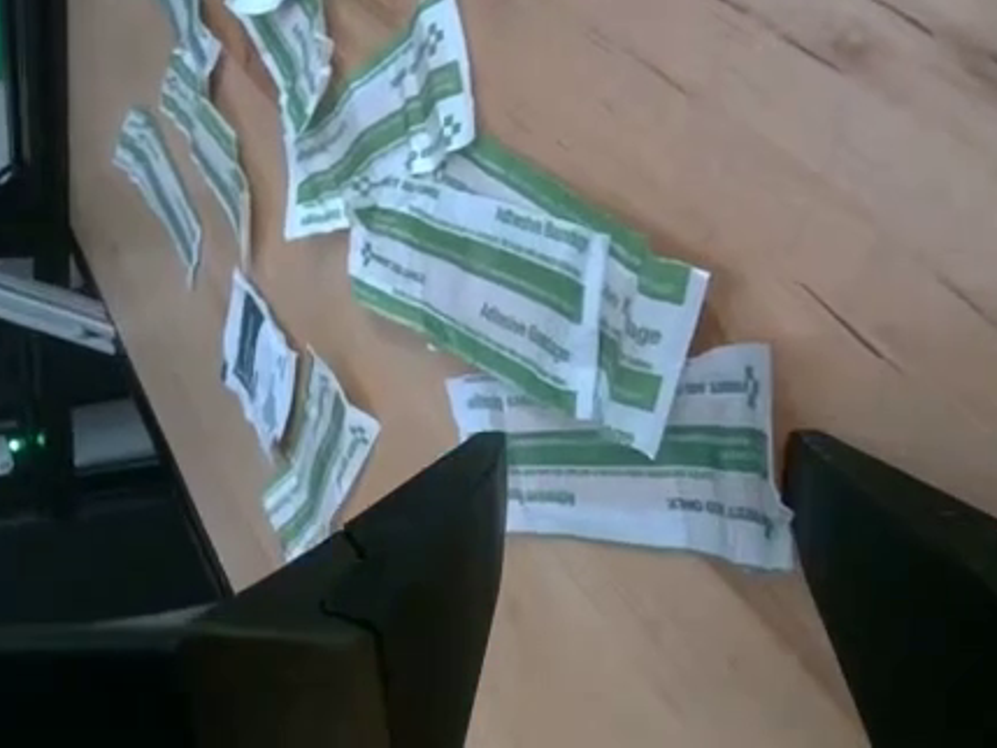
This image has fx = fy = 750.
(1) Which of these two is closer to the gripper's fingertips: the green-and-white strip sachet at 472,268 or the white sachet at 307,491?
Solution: The green-and-white strip sachet
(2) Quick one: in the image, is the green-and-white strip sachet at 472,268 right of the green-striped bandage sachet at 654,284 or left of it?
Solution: Left
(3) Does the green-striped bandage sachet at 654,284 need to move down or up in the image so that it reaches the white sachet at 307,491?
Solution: Down
